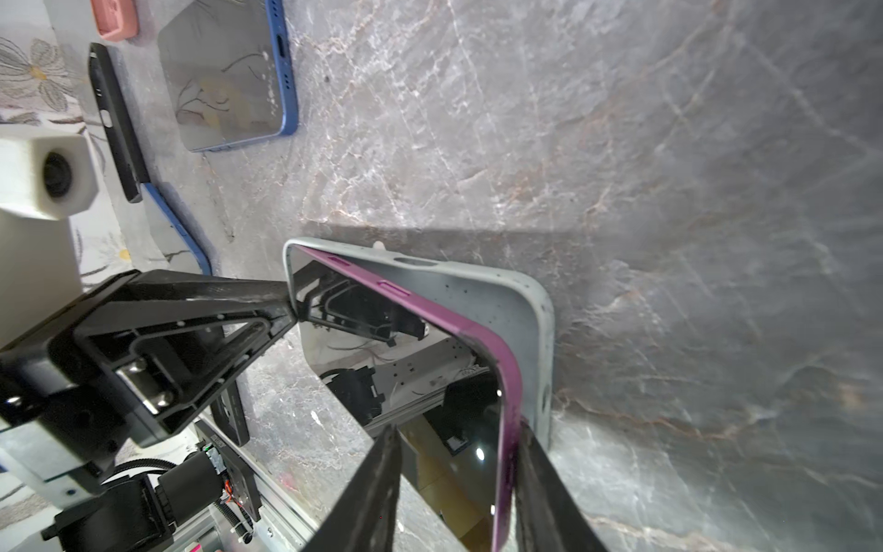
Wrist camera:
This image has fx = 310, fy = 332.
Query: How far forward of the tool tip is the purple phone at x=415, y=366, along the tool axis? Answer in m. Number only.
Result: 0.026
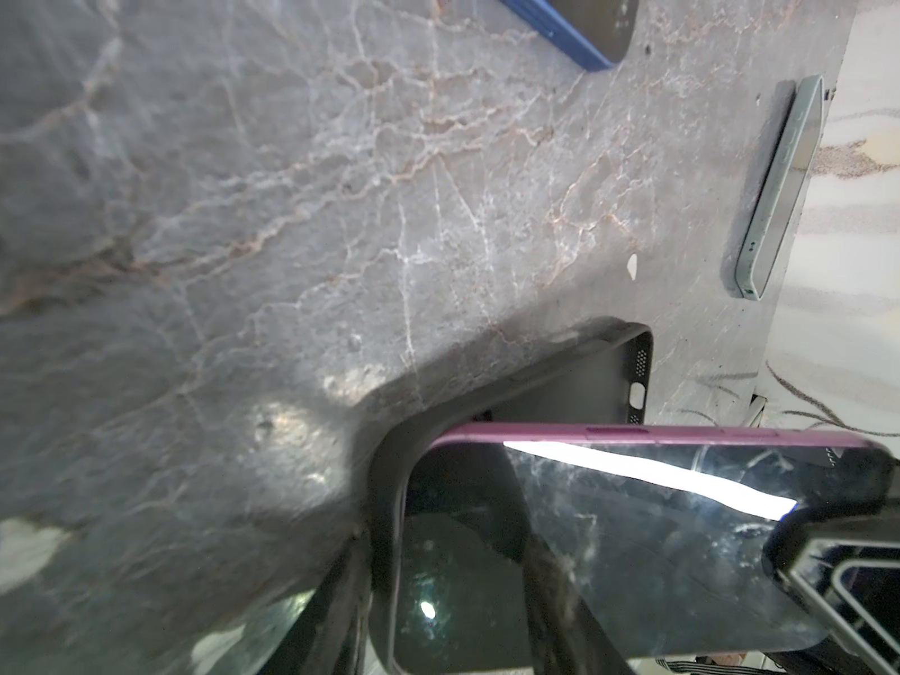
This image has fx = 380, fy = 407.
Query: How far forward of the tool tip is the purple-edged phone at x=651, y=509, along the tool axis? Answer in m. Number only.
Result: 0.009
